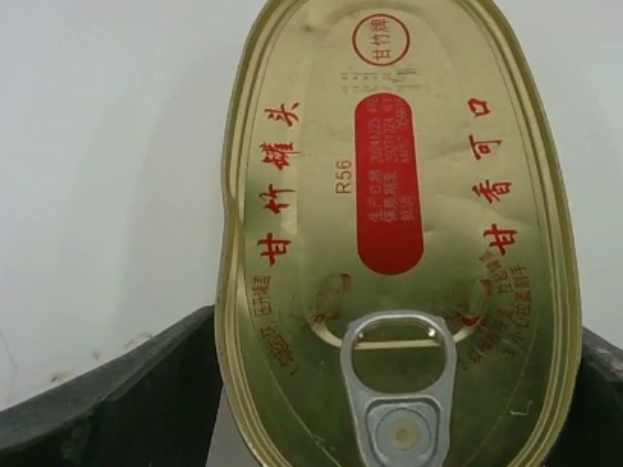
What's the range from the camera to point <480, 311>?
(A) 22.3 centimeters
(B) 15.0 centimeters
(C) 10.0 centimeters
(D) 6.7 centimeters
=> C
How far is point <570, 444> from point <124, 381>?
(A) 22.9 centimeters
(B) 13.5 centimeters
(C) 4.7 centimeters
(D) 8.0 centimeters
=> D
If I'm looking through this camera, how far away is point <250, 251>?
(A) 5.7 centimeters
(B) 20.9 centimeters
(C) 3.0 centimeters
(D) 10.9 centimeters
=> D
How far off is point <450, 266> from whoever took this picture?
(A) 110.8 centimeters
(B) 50.5 centimeters
(C) 23.0 centimeters
(D) 10.5 centimeters
=> D
Measure the straight-line distance from point <480, 311> to point <450, 266>. (in cm)
=> 1.0 centimeters
what's the real distance point <373, 327> to point <421, 285>
(in cm)
=> 1.2 centimeters
